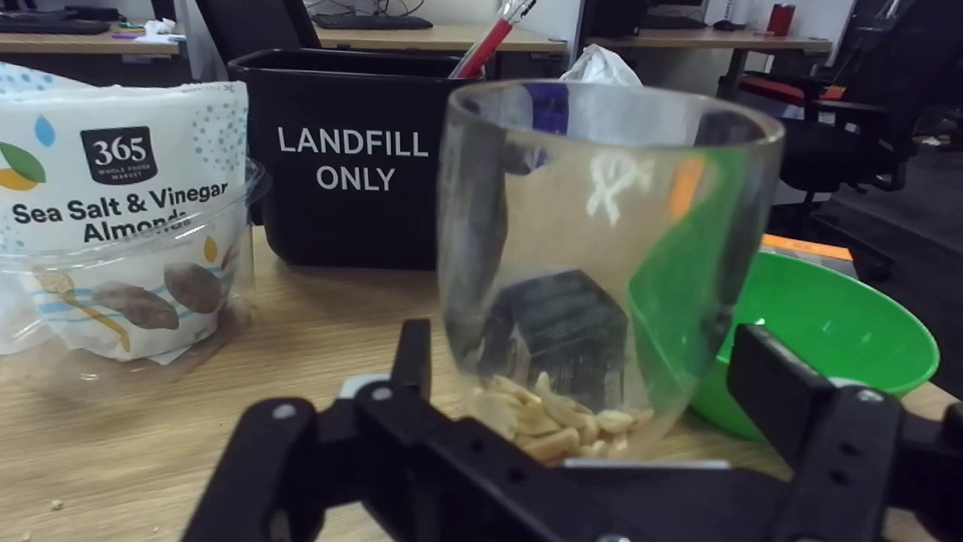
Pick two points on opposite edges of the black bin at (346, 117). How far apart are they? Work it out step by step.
Physical size ≈ 19.2 cm
Edge pixels: (343, 265), (351, 51)
Size in the image = √((351 − 343)² + (265 − 51)²) = 214 px
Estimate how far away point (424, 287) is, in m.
0.47
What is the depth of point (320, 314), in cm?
42.1
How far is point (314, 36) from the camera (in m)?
1.03
